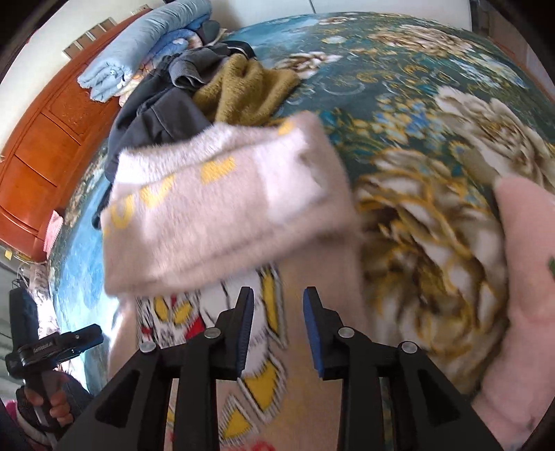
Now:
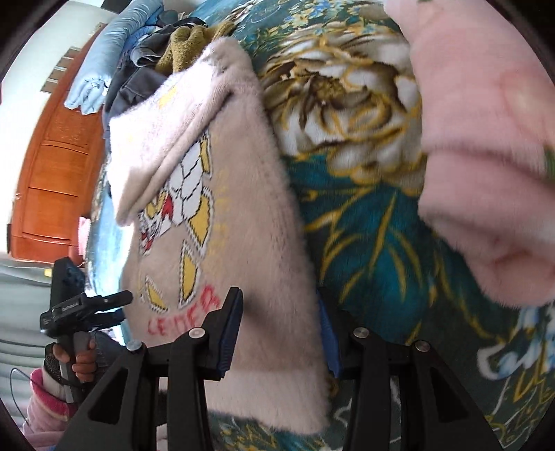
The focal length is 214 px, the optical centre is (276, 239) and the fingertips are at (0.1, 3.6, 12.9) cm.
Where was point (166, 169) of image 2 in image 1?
[199, 281]
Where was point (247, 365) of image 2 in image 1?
out of view
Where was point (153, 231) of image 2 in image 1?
[166, 342]
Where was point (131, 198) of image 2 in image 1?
[134, 283]
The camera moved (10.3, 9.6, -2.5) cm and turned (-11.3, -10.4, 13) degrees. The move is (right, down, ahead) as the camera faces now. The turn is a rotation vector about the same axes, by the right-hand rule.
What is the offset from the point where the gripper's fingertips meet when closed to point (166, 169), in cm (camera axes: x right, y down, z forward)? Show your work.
Same point in image 1: (199, 281)
Lens distortion: too large to triangulate
Depth ≈ 22.2 cm
Right of the camera ≈ -13.2 cm
Down from the camera ≈ -8.3 cm
Offset = (right, down, depth) - fingertips = (-13.2, -8.3, 22.2) - (0.1, 3.6, 12.9) = (-13.3, -11.9, 9.3) cm
Is that point where the fingertips would close? no
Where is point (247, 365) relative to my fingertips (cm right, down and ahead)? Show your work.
Same point in image 1: out of view, so can't triangulate
Depth ≈ 12.8 cm
Right of the camera ≈ -2.0 cm
Down from the camera ≈ 8.7 cm
Offset = (right, down, depth) - fingertips = (-2.0, 8.7, 12.8) - (0.1, 3.6, 12.9) = (-2.1, 5.1, -0.1) cm
Is that point where the fingertips would close? no
